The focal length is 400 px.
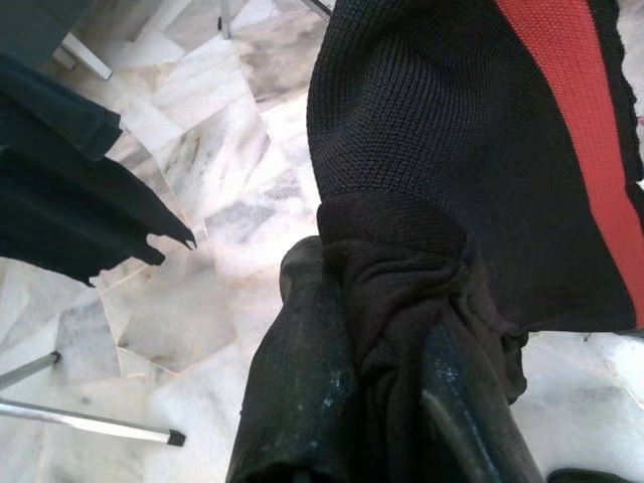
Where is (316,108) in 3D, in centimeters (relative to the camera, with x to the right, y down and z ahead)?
(-0.2, -2.8, 8.5)

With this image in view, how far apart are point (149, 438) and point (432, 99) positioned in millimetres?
916

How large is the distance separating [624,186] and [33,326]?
1.355 meters

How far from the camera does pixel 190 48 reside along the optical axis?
50.88 inches

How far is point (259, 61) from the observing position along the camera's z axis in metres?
1.161

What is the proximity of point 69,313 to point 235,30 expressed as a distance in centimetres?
95.7

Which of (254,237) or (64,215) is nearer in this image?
(64,215)

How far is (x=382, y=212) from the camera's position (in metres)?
0.074

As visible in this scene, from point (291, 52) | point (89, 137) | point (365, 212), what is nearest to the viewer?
point (365, 212)

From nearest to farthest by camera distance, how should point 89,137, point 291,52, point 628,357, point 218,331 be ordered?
point 89,137 < point 628,357 < point 218,331 < point 291,52

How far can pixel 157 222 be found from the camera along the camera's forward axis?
759mm

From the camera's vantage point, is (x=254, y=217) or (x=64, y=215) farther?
(x=254, y=217)

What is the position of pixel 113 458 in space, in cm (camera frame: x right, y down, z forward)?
(-46.6, 46.9, 88.1)

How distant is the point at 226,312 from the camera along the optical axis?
3.010ft

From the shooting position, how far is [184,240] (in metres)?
0.853

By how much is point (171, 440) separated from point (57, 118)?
654 mm

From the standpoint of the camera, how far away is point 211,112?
1.157 m

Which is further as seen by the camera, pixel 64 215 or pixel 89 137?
pixel 64 215

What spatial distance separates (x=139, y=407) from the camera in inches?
35.79

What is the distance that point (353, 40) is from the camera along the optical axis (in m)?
0.080

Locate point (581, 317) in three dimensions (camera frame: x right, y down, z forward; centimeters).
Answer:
(11.8, 3.4, 18.6)

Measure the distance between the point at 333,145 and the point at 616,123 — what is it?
0.311 feet

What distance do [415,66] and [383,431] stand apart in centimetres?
6.9
